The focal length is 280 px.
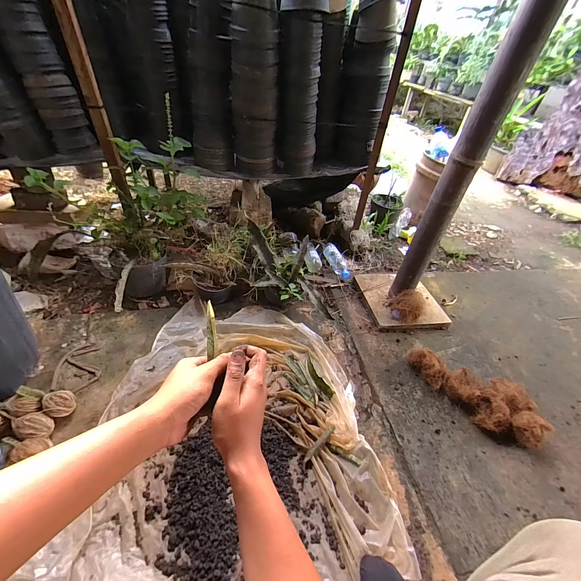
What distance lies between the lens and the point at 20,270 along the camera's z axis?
0.999 m

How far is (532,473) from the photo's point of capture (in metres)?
0.718

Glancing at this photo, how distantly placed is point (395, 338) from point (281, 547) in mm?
835

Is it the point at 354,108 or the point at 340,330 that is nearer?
the point at 340,330

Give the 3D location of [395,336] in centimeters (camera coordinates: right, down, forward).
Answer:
(38.4, 16.8, 102.7)

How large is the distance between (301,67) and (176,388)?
41.76 inches

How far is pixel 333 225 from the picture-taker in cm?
149.6

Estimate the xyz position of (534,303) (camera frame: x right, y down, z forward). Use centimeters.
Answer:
(111.9, 5.8, 128.3)

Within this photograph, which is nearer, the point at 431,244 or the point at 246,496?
the point at 246,496

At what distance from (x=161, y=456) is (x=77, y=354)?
0.407 metres

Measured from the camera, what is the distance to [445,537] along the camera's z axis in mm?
593

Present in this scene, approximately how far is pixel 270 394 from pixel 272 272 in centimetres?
39.5

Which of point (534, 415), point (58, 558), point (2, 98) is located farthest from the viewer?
point (2, 98)

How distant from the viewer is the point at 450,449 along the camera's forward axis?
735 mm

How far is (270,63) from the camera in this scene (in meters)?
0.920

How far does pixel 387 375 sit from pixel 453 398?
0.194 metres

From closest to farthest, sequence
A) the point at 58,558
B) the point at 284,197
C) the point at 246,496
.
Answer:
the point at 246,496 < the point at 58,558 < the point at 284,197

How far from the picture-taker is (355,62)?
1.096 m

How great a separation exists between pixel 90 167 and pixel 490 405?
219.6 centimetres

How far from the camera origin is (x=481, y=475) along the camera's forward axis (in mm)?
702

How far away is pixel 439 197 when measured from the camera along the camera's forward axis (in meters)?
0.847

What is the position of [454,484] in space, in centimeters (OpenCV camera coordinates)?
(39.5, 46.8, 67.6)
